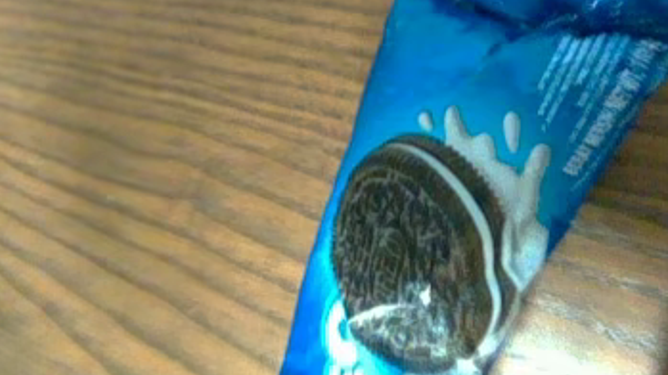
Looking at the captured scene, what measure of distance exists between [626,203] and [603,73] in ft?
0.113

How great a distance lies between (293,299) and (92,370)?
8.9cm

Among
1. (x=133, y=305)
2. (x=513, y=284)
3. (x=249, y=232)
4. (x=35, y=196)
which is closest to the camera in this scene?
(x=513, y=284)

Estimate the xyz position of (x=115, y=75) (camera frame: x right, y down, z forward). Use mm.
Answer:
(-73, -37, 206)

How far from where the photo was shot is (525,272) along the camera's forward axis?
126 mm

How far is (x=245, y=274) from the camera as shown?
7.10 inches

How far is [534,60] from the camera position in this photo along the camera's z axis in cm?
11.9

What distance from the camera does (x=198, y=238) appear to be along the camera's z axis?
0.620ft

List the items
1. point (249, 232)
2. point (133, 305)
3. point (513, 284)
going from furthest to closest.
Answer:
point (133, 305) → point (249, 232) → point (513, 284)

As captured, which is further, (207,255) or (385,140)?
(207,255)

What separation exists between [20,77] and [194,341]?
0.407 ft

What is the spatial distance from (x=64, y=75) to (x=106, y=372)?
0.348ft

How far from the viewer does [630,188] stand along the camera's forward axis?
0.136 metres

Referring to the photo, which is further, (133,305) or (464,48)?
(133,305)

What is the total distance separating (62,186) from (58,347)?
0.059m

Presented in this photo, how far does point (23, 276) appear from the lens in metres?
0.227

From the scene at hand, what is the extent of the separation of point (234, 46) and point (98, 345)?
11.3 centimetres

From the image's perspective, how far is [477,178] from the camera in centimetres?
11.9

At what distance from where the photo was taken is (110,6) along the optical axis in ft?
0.682

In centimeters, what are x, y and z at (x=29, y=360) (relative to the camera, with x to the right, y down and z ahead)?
(-11.7, 6.7, 22.6)

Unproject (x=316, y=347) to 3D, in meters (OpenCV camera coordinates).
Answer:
(-0.004, 0.038, 0.145)

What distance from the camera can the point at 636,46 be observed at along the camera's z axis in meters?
0.115

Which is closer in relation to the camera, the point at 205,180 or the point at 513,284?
the point at 513,284
